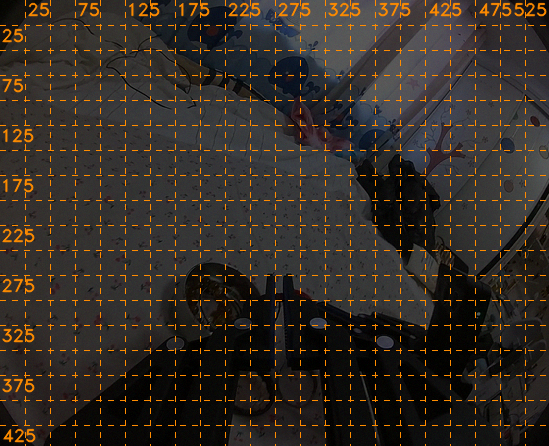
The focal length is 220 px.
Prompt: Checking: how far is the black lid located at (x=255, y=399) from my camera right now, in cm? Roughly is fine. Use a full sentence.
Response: In camera coordinates, the black lid located at (x=255, y=399) has a depth of 19cm.

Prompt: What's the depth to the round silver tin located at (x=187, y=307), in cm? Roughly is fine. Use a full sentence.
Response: The distance from the camera to the round silver tin located at (x=187, y=307) is 18cm.

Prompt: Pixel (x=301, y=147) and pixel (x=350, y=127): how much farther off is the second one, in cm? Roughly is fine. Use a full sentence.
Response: From the viewpoint, pixel (x=350, y=127) is farther than pixel (x=301, y=147) by approximately 42cm.

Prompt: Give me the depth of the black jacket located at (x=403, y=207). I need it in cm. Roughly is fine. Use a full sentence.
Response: The distance between the lens and the black jacket located at (x=403, y=207) is 89cm.

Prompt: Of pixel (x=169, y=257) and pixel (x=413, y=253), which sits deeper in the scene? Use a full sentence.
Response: Of pixel (x=169, y=257) and pixel (x=413, y=253), the one sitting further away is pixel (x=413, y=253).

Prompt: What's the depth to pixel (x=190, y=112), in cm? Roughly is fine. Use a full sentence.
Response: From where the picture was taken, pixel (x=190, y=112) is about 53cm away.

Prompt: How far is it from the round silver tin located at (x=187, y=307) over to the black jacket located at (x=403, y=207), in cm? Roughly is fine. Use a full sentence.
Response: From the round silver tin located at (x=187, y=307) to the black jacket located at (x=403, y=207) it is 100cm.

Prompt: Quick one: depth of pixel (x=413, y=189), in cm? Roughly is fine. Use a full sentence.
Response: The camera sees pixel (x=413, y=189) at a depth of 93cm.

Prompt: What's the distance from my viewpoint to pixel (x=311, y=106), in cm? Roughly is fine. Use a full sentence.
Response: From where the picture was taken, pixel (x=311, y=106) is about 109cm away.

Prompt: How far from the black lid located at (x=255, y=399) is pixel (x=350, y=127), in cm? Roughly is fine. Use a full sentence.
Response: The Euclidean distance from pixel (x=350, y=127) to the black lid located at (x=255, y=399) measures 143cm.

